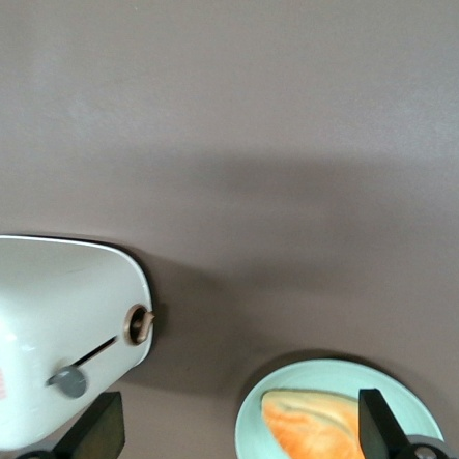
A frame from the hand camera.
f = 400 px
Only counting the approach direction, the toaster button is forward of the fingertip plane by 117 millimetres.
To line up with the toaster button, the gripper must shift left.
